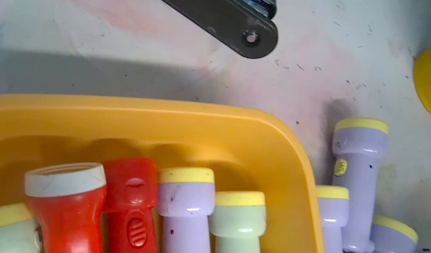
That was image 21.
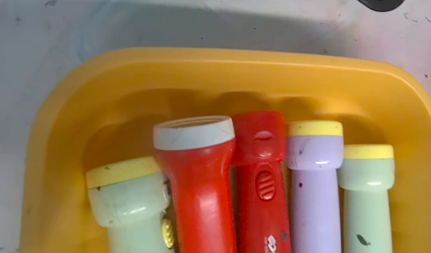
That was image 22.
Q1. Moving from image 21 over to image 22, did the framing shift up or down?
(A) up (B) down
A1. (B) down

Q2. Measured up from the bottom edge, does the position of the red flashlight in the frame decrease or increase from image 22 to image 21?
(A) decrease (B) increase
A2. (A) decrease

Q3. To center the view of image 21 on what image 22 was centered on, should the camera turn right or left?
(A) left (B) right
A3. (A) left

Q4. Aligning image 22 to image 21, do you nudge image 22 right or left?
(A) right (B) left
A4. (B) left

